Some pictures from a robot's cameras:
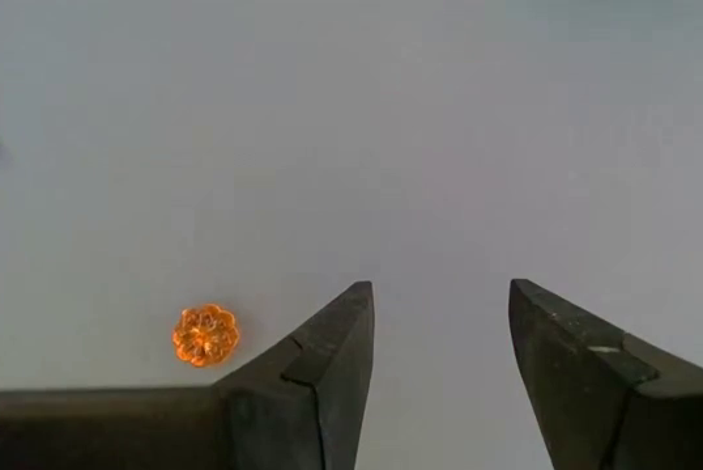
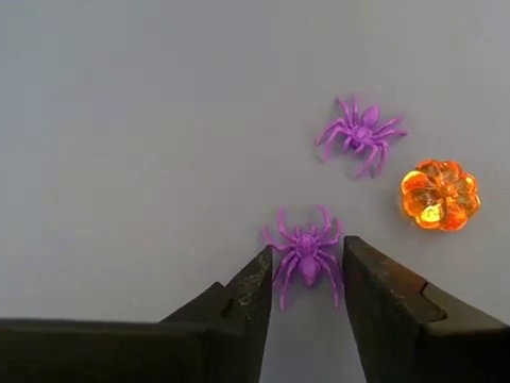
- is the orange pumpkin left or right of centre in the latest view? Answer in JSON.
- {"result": "right"}
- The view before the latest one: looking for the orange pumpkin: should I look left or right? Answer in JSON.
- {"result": "left"}
